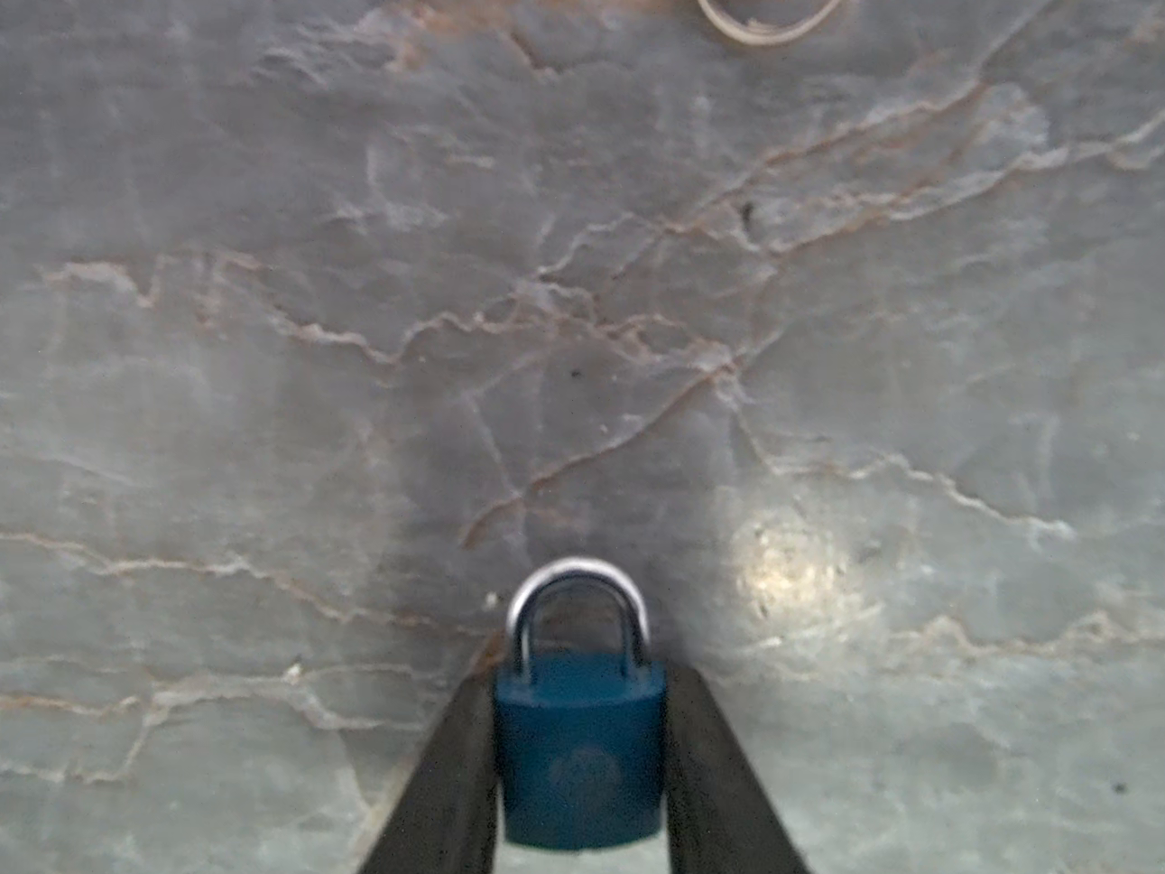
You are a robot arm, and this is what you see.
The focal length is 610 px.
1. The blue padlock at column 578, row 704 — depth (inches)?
about 3.2 in
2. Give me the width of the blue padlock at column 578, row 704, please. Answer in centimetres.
about 2.3 cm
